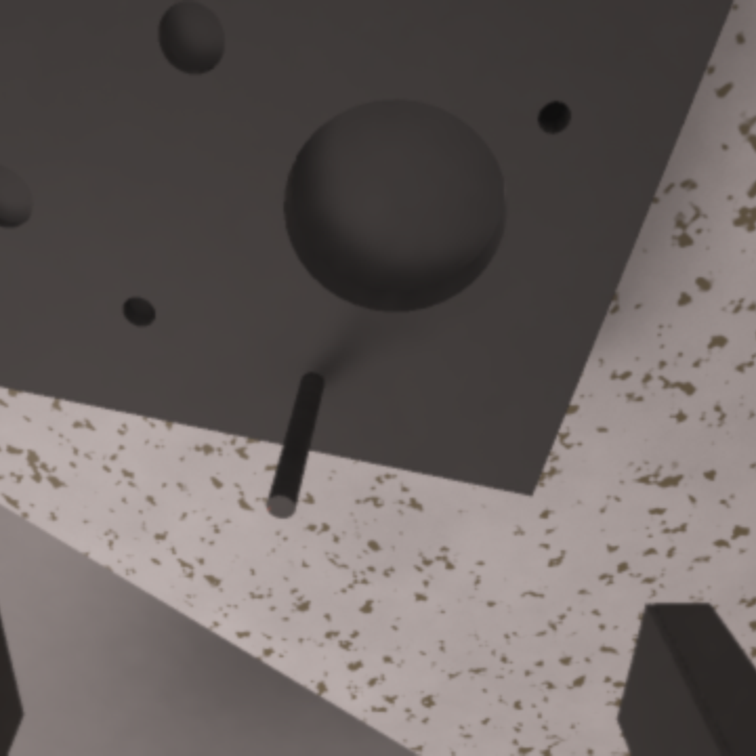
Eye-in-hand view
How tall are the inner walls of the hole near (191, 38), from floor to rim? 0.2 inches
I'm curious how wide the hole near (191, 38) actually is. 0.6 inches
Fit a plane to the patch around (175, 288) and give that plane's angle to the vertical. 90 degrees
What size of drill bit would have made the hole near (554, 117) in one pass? 0.3 inches
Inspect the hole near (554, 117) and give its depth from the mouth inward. 0.5 inches
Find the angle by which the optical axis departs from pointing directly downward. 33 degrees
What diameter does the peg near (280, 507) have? 0.3 inches
